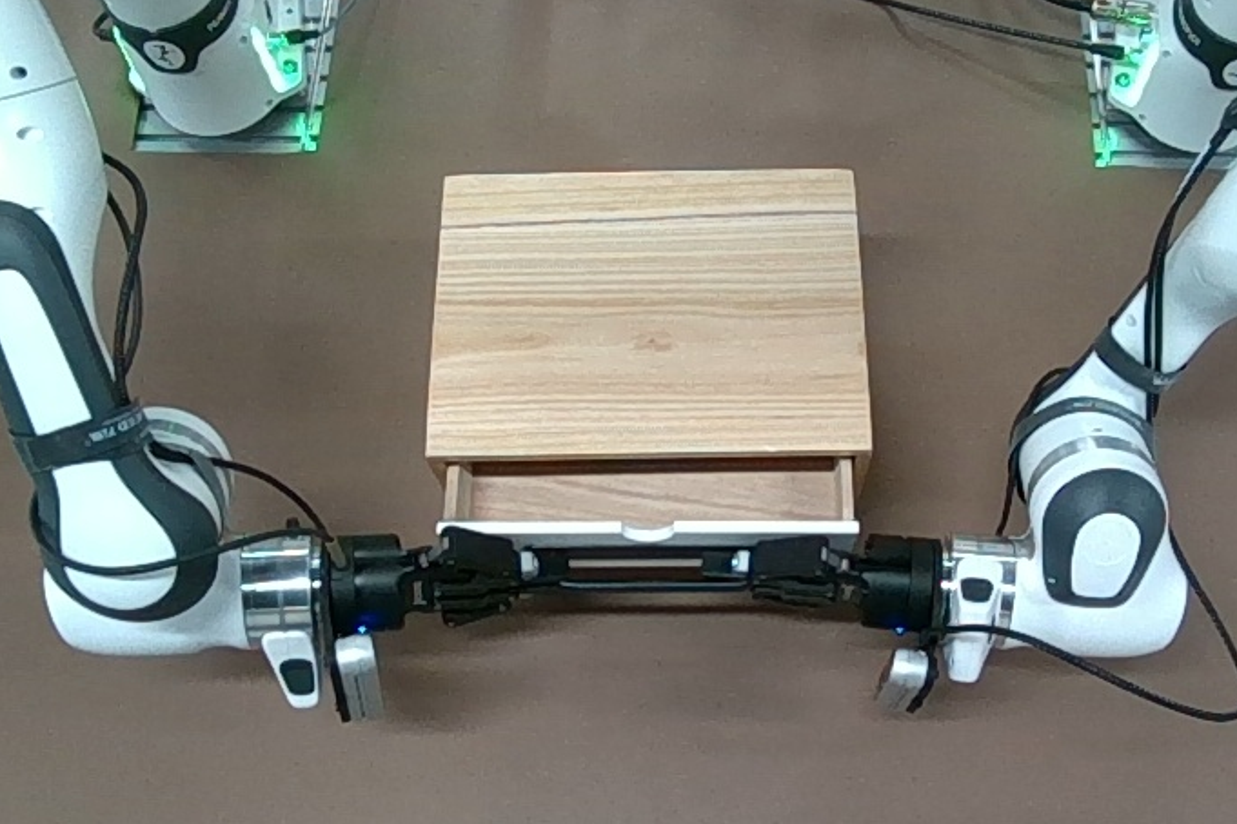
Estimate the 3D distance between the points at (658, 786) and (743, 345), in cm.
39.3
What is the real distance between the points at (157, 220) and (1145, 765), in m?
1.114
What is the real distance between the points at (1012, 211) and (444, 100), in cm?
62.3
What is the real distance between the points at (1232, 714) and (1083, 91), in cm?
68.5
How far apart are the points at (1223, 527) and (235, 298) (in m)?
1.001
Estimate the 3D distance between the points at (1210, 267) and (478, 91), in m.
0.844
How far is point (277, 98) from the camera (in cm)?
128.1
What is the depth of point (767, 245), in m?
0.978
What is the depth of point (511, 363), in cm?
94.2
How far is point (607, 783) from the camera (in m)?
1.049
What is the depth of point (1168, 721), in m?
1.065
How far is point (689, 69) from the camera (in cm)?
128.7
